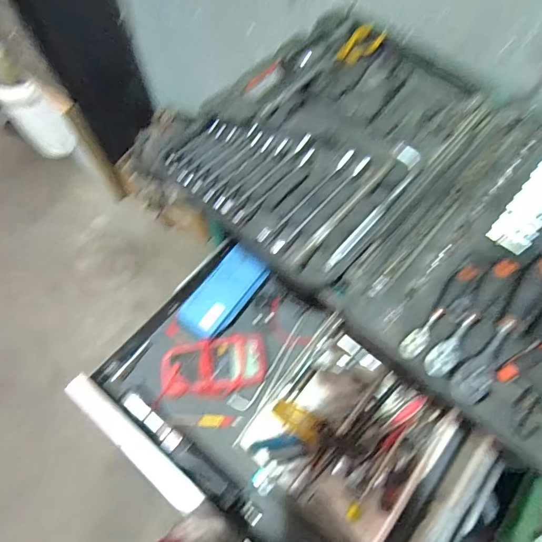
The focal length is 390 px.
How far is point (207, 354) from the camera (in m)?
0.66
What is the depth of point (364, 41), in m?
0.71
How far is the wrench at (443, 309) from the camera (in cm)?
50.6
